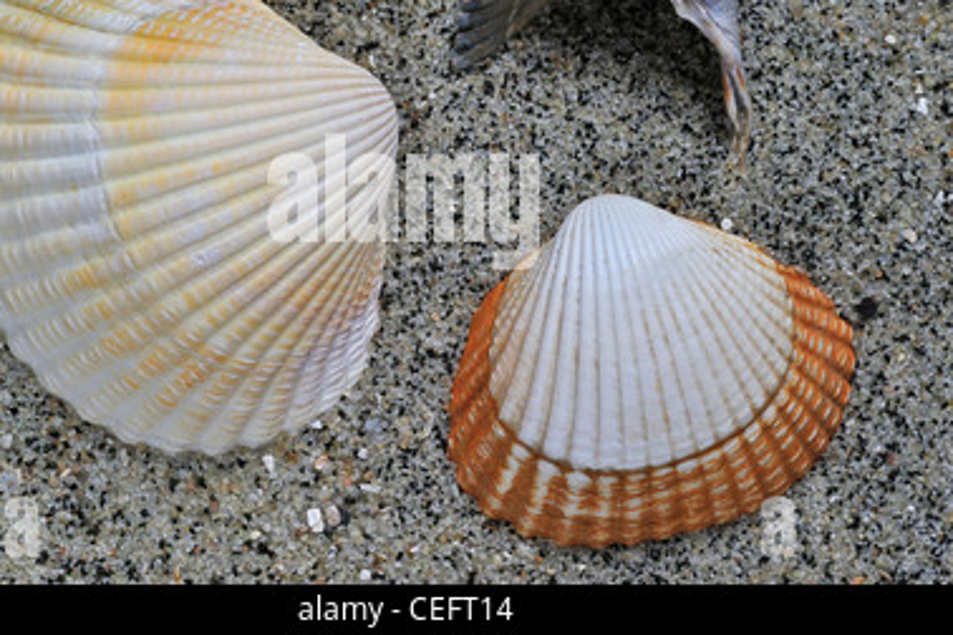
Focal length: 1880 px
The orange-rimmed cockle shell seen at column 646, row 381: how wide? Round it.
=> 3 cm
How far does the camera sit from the seashell seen at column 162, row 200? Round it.
=> Estimated at 14 cm.
how far between the orange-rimmed cockle shell seen at column 646, row 381 and the seashell seen at column 162, row 200
Round it.
=> Around 4 cm.
Please tell me the depth of the orange-rimmed cockle shell seen at column 646, row 381 as seen from the camera. Round it.
=> Maybe 14 cm.
